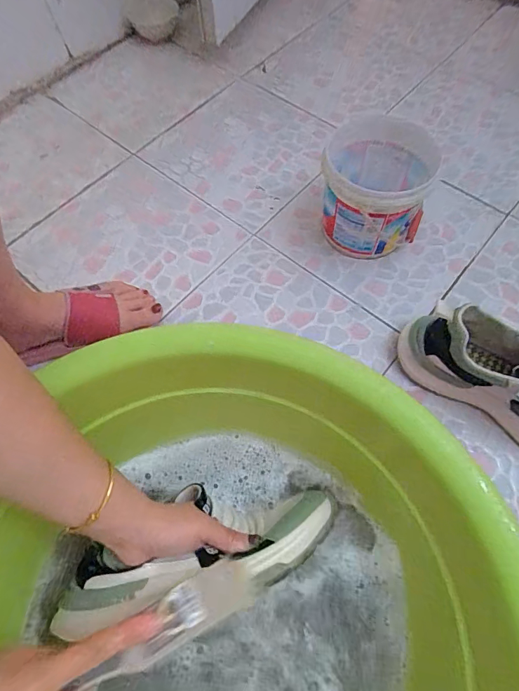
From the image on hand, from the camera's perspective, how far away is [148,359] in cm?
36.2

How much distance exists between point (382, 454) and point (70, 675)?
28.6 centimetres

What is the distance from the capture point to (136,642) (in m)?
0.298

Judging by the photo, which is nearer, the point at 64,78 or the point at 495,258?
the point at 495,258

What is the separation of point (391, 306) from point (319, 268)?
12.2cm

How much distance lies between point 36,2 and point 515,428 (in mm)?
1007

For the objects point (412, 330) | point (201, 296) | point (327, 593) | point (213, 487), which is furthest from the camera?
point (201, 296)

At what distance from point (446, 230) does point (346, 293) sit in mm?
196

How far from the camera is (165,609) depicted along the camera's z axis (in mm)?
314

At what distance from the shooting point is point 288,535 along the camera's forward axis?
361 mm

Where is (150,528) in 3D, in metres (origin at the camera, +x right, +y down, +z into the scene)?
(-0.098, 0.165, 0.357)

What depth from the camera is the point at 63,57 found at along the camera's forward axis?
786 mm

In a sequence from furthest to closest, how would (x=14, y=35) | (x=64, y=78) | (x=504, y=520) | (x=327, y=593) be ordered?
(x=64, y=78) → (x=14, y=35) → (x=327, y=593) → (x=504, y=520)

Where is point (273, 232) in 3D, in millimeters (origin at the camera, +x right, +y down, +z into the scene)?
(23, -183, 640)

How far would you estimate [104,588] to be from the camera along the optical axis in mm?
360

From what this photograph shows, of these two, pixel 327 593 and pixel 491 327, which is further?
pixel 491 327

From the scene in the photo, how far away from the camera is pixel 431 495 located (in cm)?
34.3

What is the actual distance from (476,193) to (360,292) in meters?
0.282

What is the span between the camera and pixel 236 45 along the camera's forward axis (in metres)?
0.873

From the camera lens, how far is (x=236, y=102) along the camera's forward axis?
29.51 inches

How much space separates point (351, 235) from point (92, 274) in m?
0.402

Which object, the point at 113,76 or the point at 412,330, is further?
the point at 113,76

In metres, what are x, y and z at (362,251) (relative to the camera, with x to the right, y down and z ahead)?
(0.154, -0.141, 0.594)
